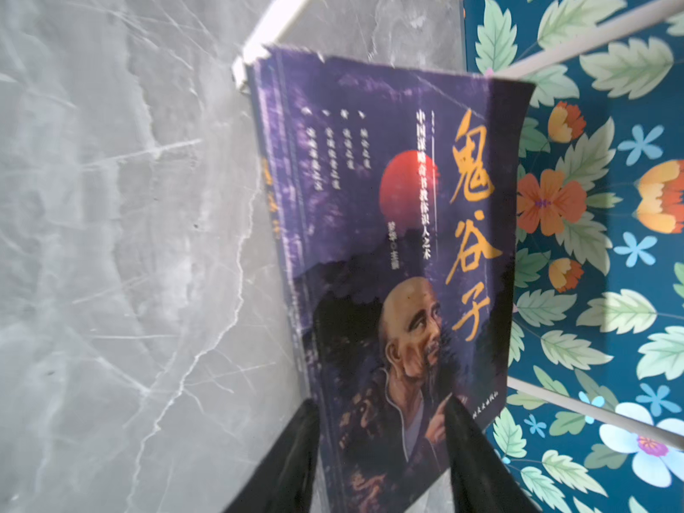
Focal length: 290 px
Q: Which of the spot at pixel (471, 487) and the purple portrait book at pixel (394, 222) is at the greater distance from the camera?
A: the purple portrait book at pixel (394, 222)
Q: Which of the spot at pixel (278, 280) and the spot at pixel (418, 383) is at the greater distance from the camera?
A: the spot at pixel (278, 280)
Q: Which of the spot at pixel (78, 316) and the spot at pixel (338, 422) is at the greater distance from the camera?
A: the spot at pixel (78, 316)
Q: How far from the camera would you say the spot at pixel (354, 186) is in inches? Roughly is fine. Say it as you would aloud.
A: five inches
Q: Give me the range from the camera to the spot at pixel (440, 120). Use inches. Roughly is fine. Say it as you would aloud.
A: five inches
